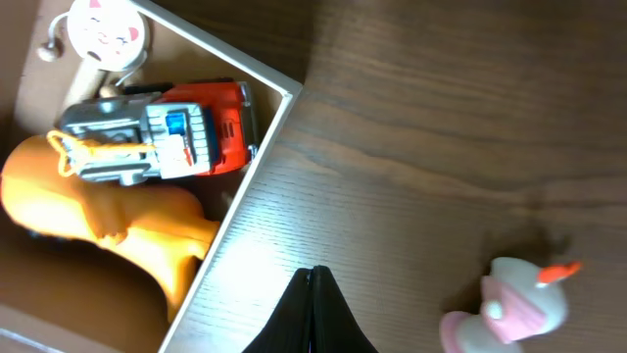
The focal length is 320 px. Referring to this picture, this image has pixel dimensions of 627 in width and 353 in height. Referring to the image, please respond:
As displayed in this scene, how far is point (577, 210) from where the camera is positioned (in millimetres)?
257

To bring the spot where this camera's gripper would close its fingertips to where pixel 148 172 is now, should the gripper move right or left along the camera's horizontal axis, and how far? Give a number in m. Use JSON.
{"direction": "left", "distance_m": 0.093}

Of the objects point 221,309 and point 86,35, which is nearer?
point 86,35

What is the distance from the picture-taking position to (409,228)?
264 millimetres

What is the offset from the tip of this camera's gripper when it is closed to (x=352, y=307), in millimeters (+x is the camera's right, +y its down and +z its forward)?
(38, 85, 192)

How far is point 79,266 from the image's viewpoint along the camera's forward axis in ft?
0.730

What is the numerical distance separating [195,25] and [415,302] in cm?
28.7

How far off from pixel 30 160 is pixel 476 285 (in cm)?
34.7

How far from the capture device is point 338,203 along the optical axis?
0.258 m

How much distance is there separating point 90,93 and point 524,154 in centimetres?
33.1

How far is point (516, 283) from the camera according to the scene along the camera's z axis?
234 mm

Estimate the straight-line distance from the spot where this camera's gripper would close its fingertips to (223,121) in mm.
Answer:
129

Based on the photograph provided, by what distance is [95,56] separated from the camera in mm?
223

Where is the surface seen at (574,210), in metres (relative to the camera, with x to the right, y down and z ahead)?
(0.216, 0.029, 0.257)

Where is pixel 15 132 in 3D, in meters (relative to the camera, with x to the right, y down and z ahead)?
(-0.227, -0.032, 0.242)

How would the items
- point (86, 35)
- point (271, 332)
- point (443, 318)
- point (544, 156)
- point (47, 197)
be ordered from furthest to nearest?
point (443, 318), point (544, 156), point (86, 35), point (47, 197), point (271, 332)

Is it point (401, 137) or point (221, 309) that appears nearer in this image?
point (401, 137)

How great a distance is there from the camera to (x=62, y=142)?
17.6cm

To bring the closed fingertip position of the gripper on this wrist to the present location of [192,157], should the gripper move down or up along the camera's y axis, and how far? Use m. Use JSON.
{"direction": "up", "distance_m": 0.045}

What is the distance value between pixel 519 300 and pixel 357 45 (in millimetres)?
217

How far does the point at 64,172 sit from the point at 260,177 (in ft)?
0.408

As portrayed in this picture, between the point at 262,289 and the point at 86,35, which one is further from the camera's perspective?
the point at 262,289

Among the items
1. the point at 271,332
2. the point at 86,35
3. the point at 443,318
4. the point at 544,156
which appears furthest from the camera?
the point at 443,318

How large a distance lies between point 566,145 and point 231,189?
26.2cm

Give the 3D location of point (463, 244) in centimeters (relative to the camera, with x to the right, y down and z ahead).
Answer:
(12.9, 5.9, 26.7)

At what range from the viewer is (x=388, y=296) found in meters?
0.283

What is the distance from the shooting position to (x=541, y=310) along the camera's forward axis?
0.224 meters
